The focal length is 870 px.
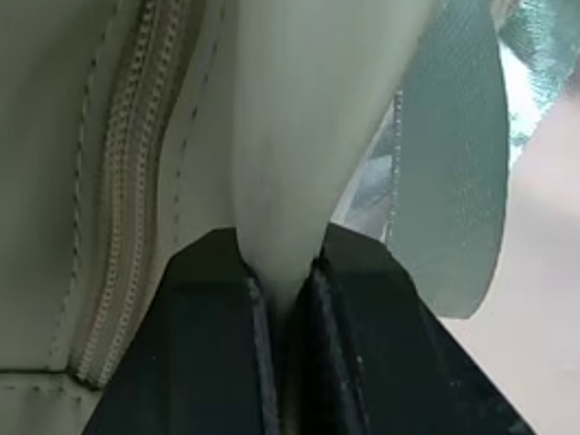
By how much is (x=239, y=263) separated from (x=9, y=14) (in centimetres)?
3.8

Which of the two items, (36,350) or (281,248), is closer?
(281,248)

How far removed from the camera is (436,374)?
0.225 feet

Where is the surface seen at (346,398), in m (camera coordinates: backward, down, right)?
(-0.067, 0.014, 0.004)

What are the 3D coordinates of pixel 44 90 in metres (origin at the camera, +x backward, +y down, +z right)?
(-0.098, -0.015, -0.029)

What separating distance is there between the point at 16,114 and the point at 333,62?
40 millimetres

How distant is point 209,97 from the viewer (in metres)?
0.099

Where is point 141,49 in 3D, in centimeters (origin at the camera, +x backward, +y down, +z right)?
(-9.8, -2.0, -1.7)

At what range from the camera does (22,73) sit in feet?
0.313

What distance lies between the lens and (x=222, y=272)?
3.05 inches

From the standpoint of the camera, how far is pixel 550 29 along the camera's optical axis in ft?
0.737

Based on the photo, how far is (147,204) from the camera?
0.348 ft

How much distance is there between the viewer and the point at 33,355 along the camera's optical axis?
0.117 metres

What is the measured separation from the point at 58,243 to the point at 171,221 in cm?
1.6

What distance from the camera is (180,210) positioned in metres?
0.105

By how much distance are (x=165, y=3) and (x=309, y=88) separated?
0.082ft

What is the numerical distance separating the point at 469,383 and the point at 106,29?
5.7 centimetres

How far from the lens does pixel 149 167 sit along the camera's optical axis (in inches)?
4.10

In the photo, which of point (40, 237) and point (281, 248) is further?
point (40, 237)
